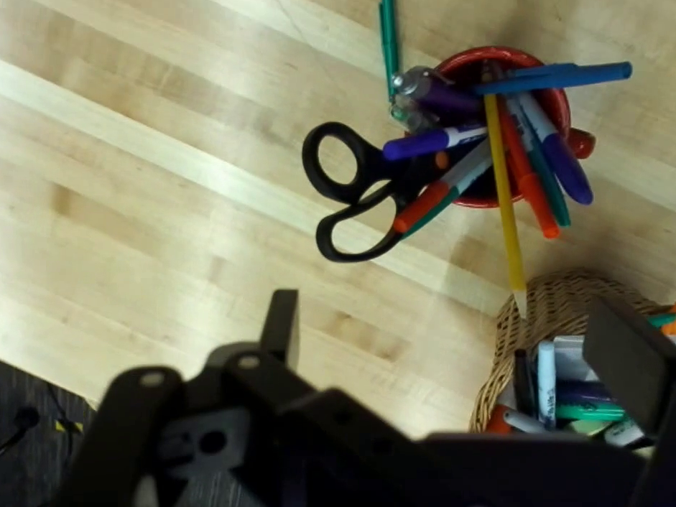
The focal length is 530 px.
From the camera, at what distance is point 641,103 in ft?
1.165

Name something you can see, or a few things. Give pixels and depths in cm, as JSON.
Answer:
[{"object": "yellow pencil", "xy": [505, 194], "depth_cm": 28.0}, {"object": "green pen", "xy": [390, 47], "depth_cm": 36.1}, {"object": "red mug", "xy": [496, 52], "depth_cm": 31.4}]

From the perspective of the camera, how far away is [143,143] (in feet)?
1.390

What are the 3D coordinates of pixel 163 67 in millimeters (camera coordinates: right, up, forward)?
(-131, 140, 399)

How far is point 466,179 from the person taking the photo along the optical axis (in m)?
0.284

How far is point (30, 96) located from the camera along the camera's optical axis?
425 millimetres

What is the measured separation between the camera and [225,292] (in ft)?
1.511

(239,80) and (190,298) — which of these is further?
(190,298)

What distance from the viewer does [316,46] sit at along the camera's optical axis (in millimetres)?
375

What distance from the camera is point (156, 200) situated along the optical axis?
1.442 feet

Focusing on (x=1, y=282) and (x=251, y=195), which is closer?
(x=251, y=195)

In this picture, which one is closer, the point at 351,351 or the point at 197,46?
the point at 197,46

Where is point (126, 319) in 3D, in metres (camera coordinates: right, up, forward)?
(-0.194, -0.060, 0.488)

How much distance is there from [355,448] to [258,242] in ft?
1.197

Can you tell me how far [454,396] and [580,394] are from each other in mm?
159

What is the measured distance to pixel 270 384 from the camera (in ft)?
0.351

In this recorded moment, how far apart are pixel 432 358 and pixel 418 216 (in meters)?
0.221

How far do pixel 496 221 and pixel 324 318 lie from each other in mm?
165
